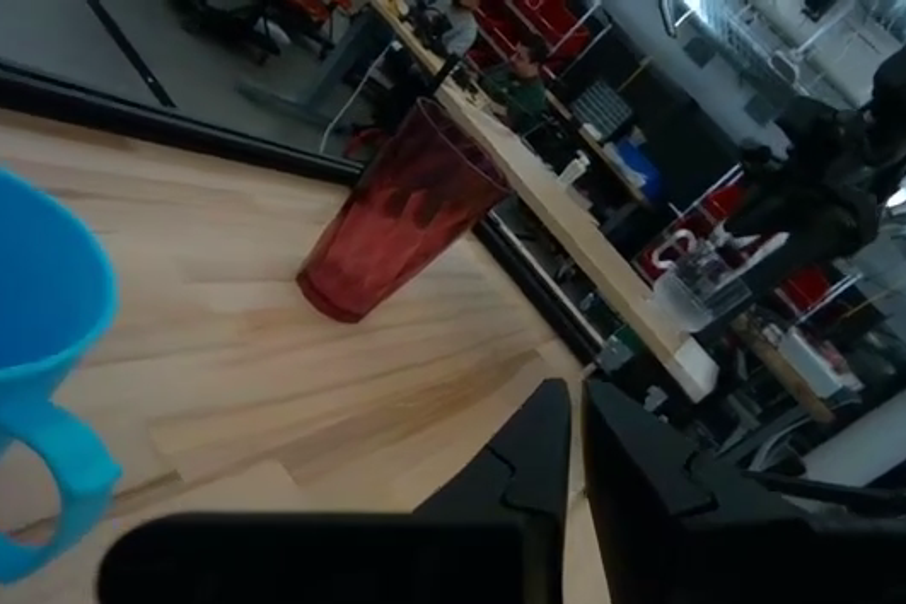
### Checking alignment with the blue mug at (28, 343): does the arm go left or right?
left

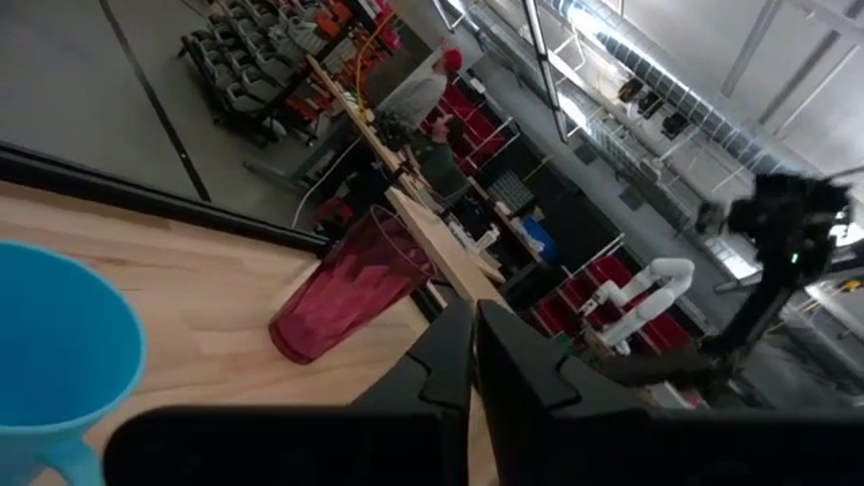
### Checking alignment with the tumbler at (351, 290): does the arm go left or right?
left

